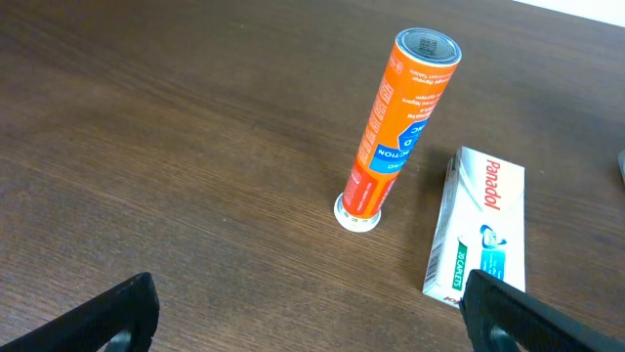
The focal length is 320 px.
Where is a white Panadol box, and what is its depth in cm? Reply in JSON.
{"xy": [479, 238], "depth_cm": 20.6}
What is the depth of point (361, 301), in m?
0.202
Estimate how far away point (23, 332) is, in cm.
17.4
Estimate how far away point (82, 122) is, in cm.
26.4
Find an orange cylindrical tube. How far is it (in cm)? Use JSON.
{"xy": [426, 54], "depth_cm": 13.0}
